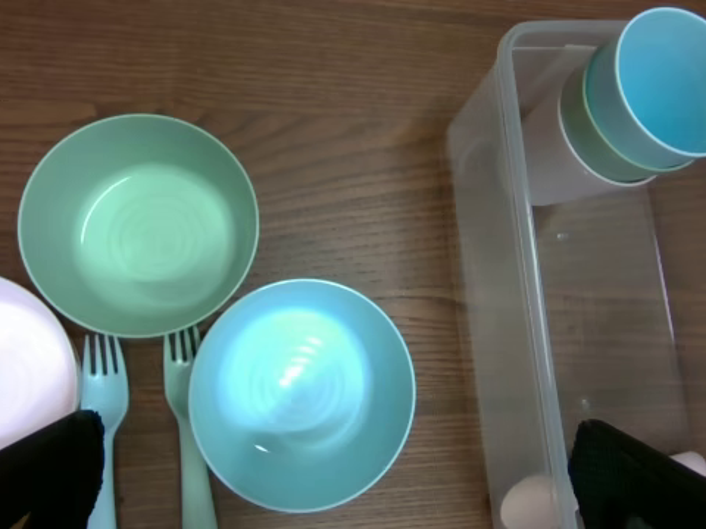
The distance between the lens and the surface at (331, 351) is 30 centimeters.
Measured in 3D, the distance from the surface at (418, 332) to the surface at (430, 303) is 2 centimeters.
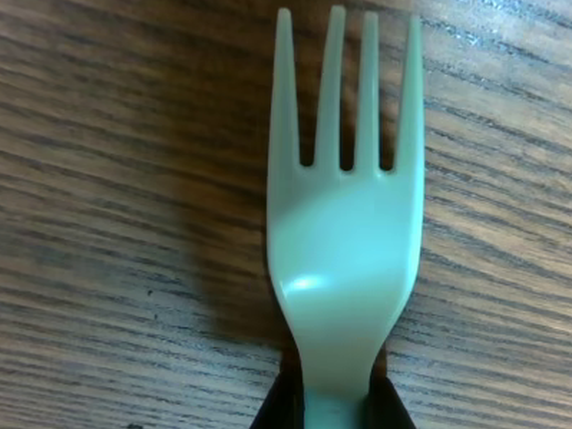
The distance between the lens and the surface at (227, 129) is 8 centimeters.
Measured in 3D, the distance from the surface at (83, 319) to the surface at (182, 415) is 3 centimeters.
